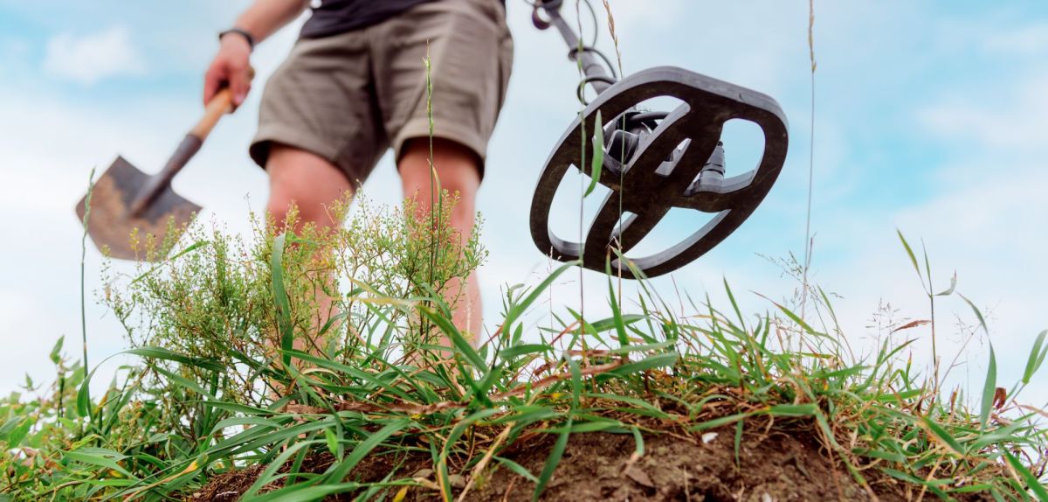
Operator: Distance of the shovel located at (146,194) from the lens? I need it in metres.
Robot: Around 2.228 m.
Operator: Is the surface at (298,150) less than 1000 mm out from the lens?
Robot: No.
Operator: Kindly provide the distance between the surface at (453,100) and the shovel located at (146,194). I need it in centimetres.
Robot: Around 70.0 cm.
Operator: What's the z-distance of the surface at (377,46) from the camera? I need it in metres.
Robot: Around 2.184 m.
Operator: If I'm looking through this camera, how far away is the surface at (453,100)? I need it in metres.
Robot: Around 2.028 m.
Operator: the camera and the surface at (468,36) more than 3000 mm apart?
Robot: No.
